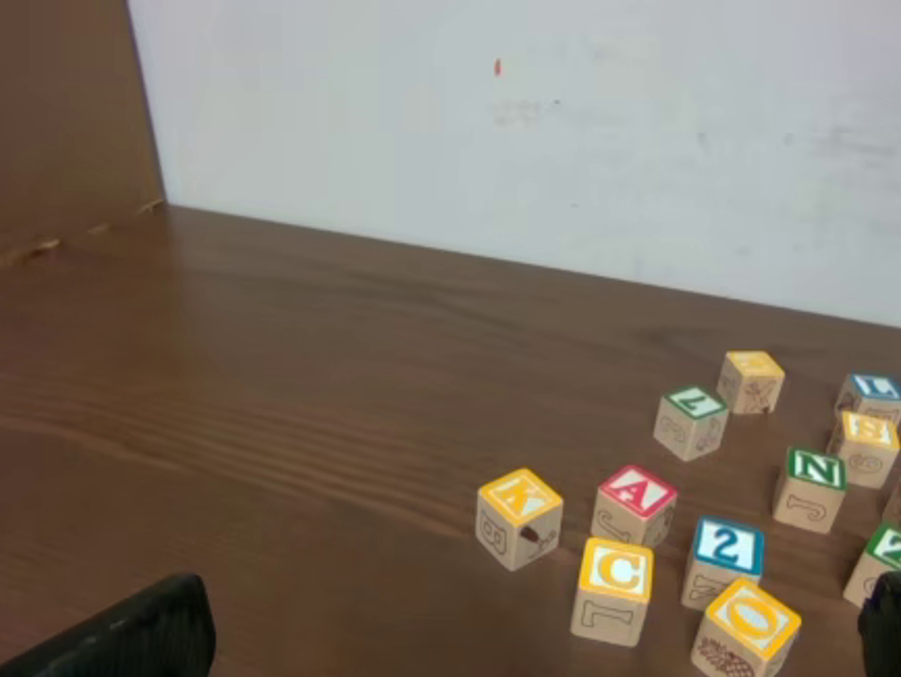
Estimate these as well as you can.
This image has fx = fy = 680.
**Which side edge of the image is the block near column 750, row 624 close to, right or left?**
right

**To bring the camera into contact with one of the block near column 750, row 624 or the yellow-faced cube near column 750, row 383, which needs more travel?**
the yellow-faced cube

**Sharing only one half of the picture, right or left, which half would mostly show the block near column 750, row 624?**
right

